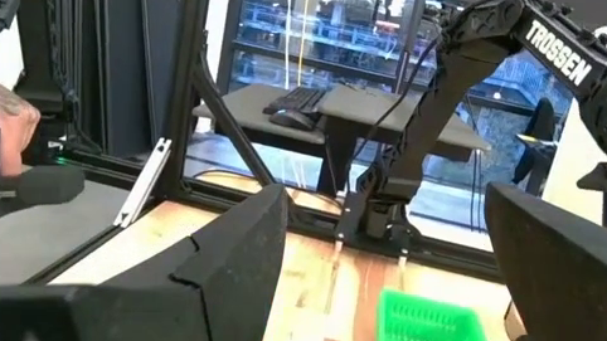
Prompt: I want to know how far the green basket at (428, 327) is from the camera. Report lengths in centimetres. Roughly is fine. Leave out the unit.
Response: 46

Prompt: Lateral offset, tool tip to the green basket at (428, 327)? Report lengths in centimetres. Roughly is fine. Leave out the unit. Positive means right.
Response: +7

Prompt: My hand camera: how far up or down to the green basket at (428, 327) from my aim? Report lengths in centimetres. Roughly is fine. Leave out the unit. Use signs: + is up.
Response: -31

